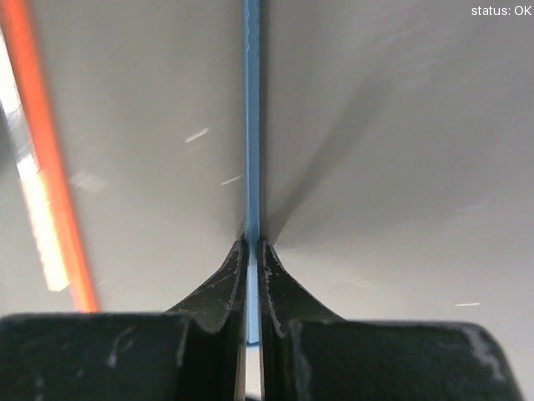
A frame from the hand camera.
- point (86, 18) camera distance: 9.1 cm.
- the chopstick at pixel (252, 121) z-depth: 10.8 cm.
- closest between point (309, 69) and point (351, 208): Point (309, 69).
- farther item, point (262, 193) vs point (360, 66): Point (262, 193).
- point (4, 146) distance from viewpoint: 12.3 cm.
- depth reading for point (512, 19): 8.3 cm.
